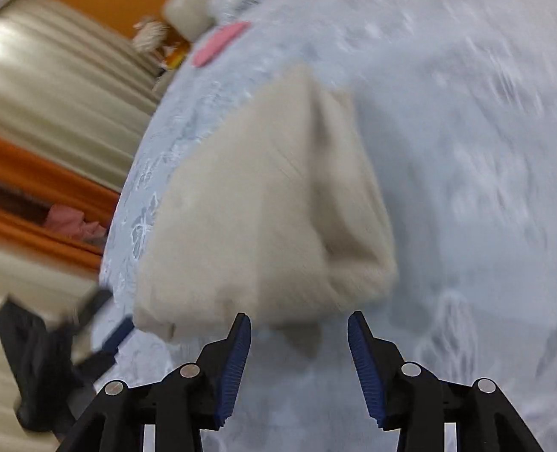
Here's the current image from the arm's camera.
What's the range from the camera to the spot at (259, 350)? The camera depth at the spot at (259, 350) is 20.4 centimeters.
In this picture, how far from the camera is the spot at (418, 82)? The distance from the camera to the spot at (418, 82) is 21.3 centimeters.
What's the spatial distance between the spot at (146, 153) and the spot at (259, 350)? Taking depth into account, the spot at (146, 153) and the spot at (259, 350) are 71.1 centimeters apart.
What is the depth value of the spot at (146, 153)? Looking through the camera, the spot at (146, 153) is about 70.8 centimeters away.
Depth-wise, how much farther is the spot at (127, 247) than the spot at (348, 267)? The range offset of the spot at (127, 247) beyond the spot at (348, 267) is 35.6 centimeters.
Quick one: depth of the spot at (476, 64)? Measured from the camera, the spot at (476, 64) is 17.5 centimeters away.
